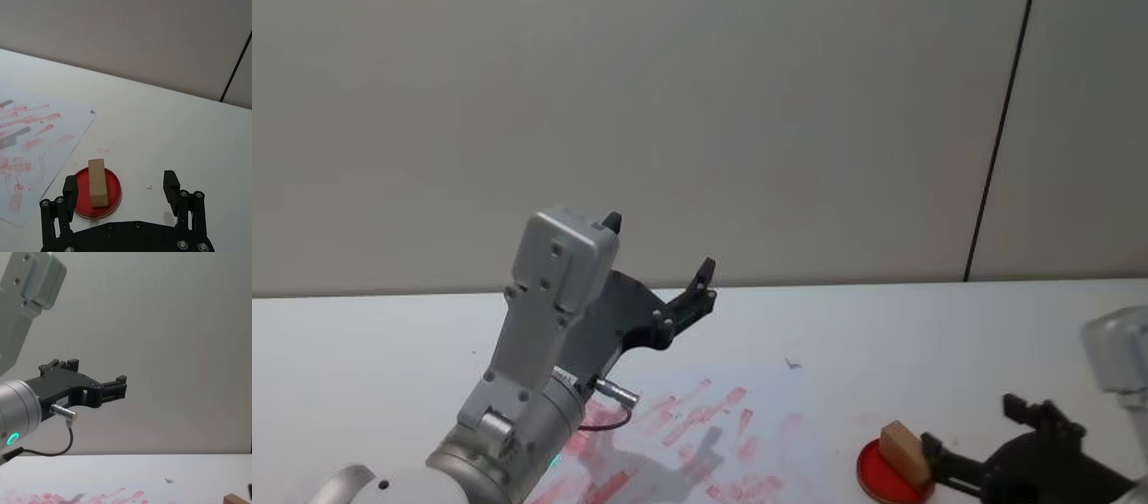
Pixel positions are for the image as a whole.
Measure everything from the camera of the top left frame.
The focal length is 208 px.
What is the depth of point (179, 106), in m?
0.365
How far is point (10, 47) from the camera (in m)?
0.498
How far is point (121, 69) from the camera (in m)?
0.421
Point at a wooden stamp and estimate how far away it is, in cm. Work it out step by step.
Location: (97, 181)
Edges: (95, 159), (99, 207)
Apparent size = sqrt((99 - 95)^2 + (207 - 159)^2) = 48 px
True size: about 5.4 cm
Depth = focal length * true size / apparent size = 208 * 5.4 / 48 = 23.4 cm
